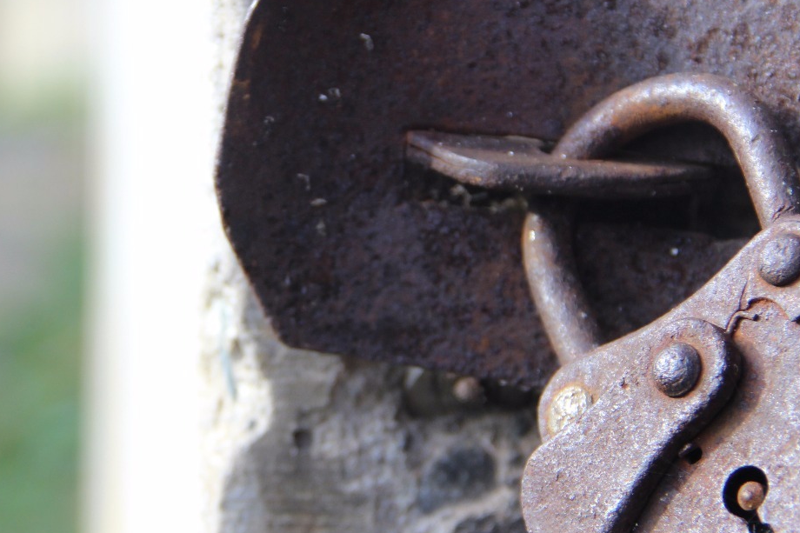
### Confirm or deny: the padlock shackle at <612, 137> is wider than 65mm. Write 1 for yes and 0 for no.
0

